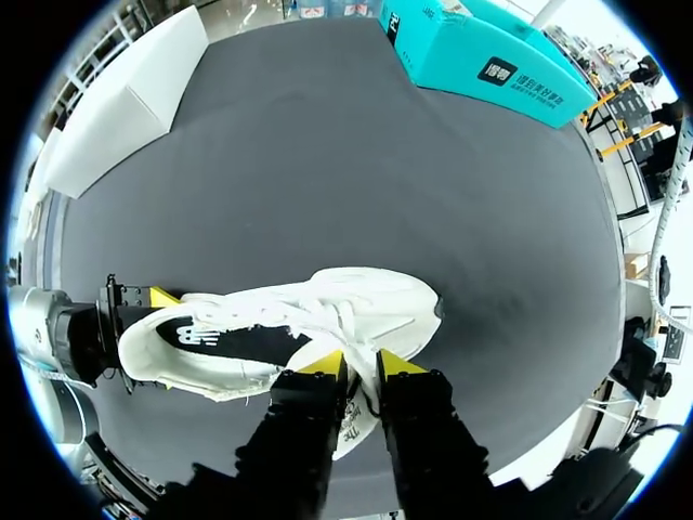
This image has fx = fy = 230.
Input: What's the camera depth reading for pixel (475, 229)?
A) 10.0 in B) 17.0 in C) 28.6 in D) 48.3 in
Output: A
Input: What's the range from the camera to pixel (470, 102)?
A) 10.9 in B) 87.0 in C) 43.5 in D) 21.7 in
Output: A
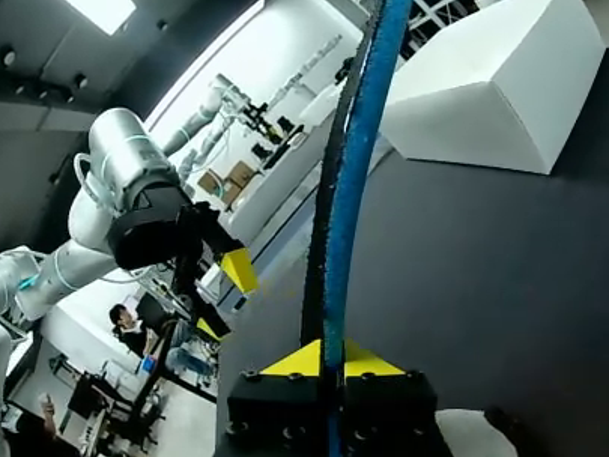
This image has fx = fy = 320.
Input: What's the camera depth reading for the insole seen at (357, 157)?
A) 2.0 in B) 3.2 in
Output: B
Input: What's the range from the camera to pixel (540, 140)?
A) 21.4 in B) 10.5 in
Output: B
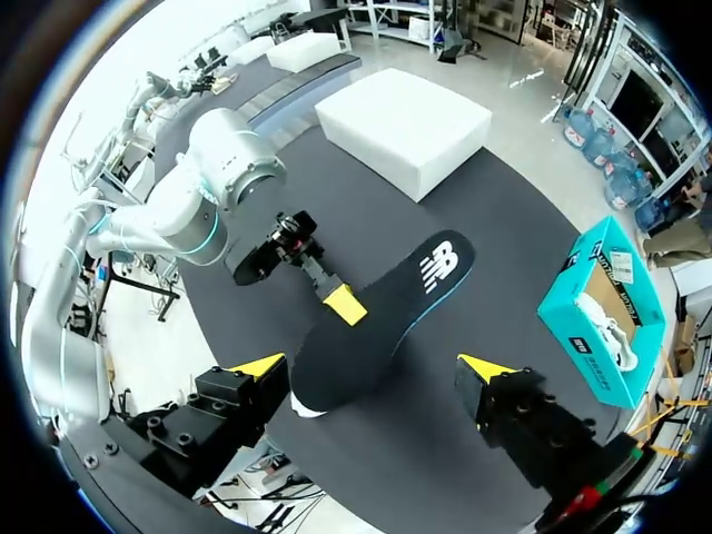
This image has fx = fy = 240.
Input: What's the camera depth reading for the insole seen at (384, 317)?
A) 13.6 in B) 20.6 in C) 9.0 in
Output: C
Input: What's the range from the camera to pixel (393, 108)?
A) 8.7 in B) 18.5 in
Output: B
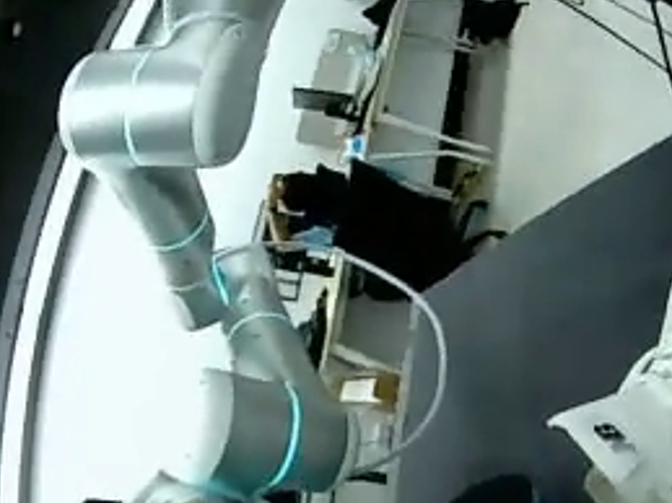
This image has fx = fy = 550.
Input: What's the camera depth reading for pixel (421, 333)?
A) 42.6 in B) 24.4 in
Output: A
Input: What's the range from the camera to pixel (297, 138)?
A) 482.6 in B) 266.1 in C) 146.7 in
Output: C
